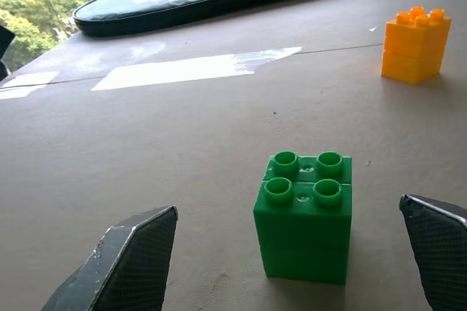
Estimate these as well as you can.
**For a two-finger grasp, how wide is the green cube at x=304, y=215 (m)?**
Something like 0.033 m.

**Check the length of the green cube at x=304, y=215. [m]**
0.050 m end to end.

